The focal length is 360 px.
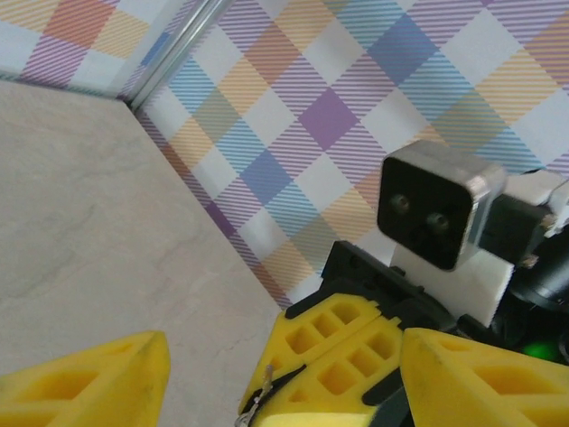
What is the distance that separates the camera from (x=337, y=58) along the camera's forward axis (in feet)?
2.188

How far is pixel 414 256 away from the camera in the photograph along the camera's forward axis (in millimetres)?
174

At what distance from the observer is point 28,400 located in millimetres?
60

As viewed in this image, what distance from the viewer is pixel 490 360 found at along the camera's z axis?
7.2 centimetres

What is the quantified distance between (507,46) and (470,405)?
68.3 cm

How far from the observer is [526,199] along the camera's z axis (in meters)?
0.124

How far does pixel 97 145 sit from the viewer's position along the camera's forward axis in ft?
1.971

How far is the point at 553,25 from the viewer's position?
0.552 m

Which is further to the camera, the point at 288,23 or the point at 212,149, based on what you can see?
the point at 212,149

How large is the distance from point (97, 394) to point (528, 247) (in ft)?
0.447

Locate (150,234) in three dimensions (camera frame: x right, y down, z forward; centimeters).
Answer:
(-21.2, 3.3, 55.8)

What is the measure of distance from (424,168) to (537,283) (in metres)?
0.105

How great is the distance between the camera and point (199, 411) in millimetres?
423

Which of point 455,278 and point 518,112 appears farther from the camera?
point 518,112

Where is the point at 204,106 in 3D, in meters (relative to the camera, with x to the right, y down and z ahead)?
(-0.176, -0.234, 0.776)

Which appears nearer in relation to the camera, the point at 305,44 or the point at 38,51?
the point at 38,51

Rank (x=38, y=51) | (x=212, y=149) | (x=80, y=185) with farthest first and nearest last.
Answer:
(x=212, y=149)
(x=38, y=51)
(x=80, y=185)

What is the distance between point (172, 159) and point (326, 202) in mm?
376

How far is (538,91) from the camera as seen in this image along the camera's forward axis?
57.3cm

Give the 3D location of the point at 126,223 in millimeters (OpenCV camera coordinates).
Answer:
(-240, 15, 535)

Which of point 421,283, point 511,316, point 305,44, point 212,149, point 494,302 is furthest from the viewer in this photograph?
point 212,149

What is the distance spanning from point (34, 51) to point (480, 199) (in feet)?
2.253

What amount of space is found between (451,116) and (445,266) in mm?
562
